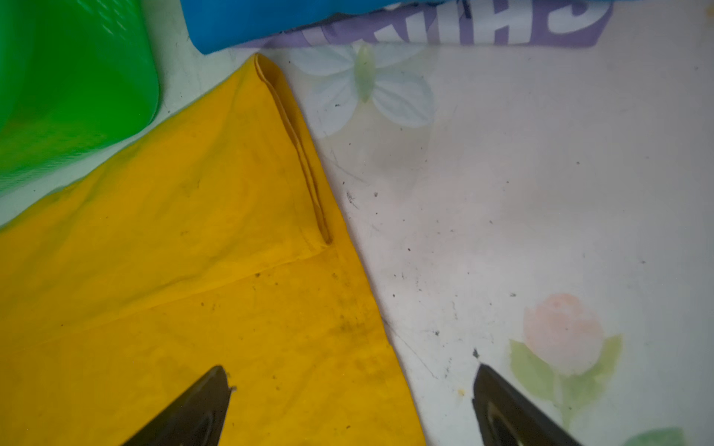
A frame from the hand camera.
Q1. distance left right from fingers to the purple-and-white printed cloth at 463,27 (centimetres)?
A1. 6.3 centimetres right

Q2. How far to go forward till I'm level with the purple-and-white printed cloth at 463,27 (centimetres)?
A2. around 10.6 centimetres

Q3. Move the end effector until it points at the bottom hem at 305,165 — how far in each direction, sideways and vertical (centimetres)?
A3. 2.8 centimetres left / 5.1 centimetres up

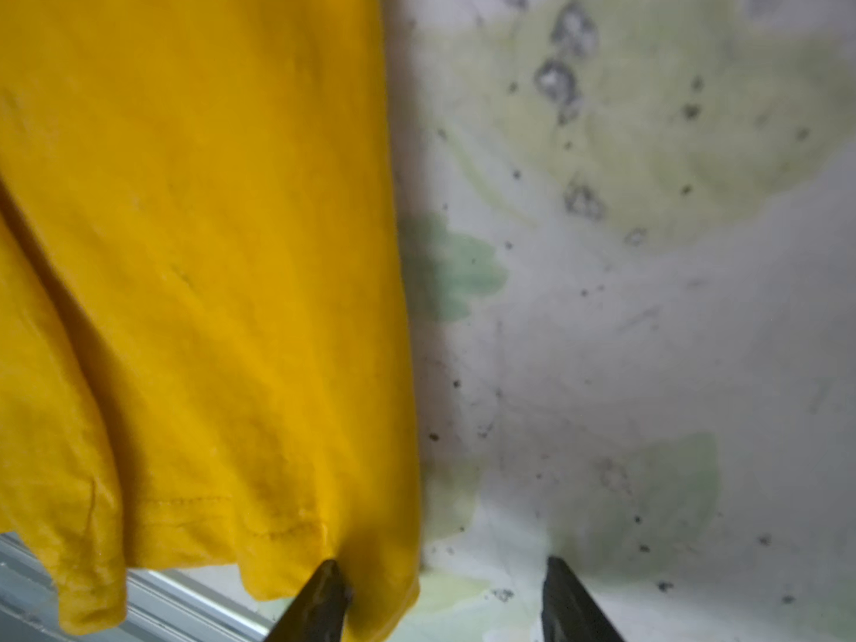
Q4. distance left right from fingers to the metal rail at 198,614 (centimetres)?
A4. 10.5 centimetres left

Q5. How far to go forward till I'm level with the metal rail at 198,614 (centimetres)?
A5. around 4.6 centimetres

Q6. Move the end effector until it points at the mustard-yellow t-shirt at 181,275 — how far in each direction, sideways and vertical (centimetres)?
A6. 5.2 centimetres left / 6.5 centimetres up

